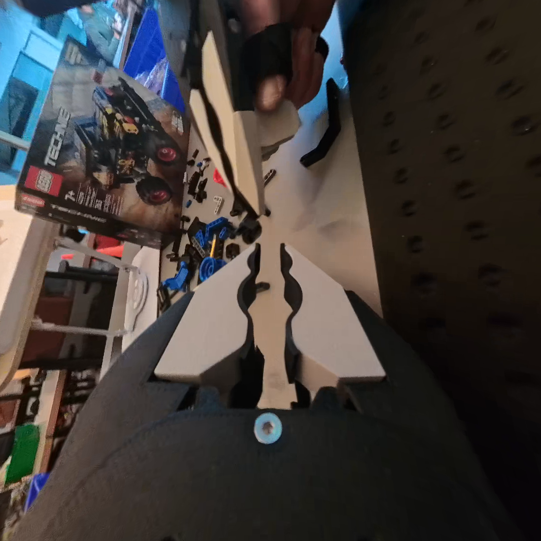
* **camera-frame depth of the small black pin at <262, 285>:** 217 mm
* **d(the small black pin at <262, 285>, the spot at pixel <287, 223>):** 64 mm
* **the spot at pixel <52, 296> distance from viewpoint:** 1128 mm
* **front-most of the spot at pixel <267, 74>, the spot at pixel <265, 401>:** the spot at pixel <267, 74>
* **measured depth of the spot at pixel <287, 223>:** 218 mm
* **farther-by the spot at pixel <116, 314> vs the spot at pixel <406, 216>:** 434 mm
